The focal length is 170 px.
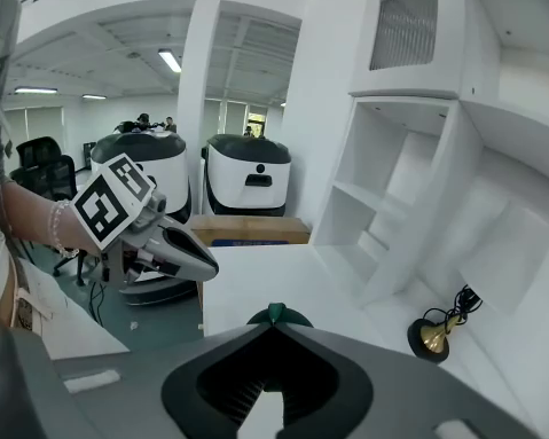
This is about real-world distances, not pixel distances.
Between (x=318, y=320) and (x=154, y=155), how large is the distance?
942mm

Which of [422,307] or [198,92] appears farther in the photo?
[198,92]

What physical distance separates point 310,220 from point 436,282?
757 mm

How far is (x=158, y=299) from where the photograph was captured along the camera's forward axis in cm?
96.0

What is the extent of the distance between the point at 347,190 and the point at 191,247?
0.40 metres

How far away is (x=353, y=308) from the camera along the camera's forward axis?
15.48 inches

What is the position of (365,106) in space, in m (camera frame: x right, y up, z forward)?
(0.241, 0.314, 0.402)

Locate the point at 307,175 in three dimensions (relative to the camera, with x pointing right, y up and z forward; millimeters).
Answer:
(215, 287, 1116)

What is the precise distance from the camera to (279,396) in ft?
0.67

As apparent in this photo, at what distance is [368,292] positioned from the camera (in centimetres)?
36.3

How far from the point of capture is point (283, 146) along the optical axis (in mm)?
1095

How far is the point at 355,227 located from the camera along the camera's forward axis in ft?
2.06

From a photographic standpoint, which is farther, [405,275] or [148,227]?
[405,275]

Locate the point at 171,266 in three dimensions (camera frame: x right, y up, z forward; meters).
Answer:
(-0.128, -0.056, 0.190)

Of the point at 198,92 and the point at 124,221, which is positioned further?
the point at 198,92

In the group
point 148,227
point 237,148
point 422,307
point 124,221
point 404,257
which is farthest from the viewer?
point 237,148

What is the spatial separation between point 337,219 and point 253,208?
627 mm

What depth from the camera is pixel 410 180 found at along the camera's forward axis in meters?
0.48

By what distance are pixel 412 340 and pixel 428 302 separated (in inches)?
6.23

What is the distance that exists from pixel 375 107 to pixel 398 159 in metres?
0.24

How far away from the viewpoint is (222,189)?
100.3 centimetres

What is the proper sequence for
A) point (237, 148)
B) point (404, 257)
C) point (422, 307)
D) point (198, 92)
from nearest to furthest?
1. point (404, 257)
2. point (422, 307)
3. point (237, 148)
4. point (198, 92)

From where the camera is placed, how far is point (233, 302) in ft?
1.20
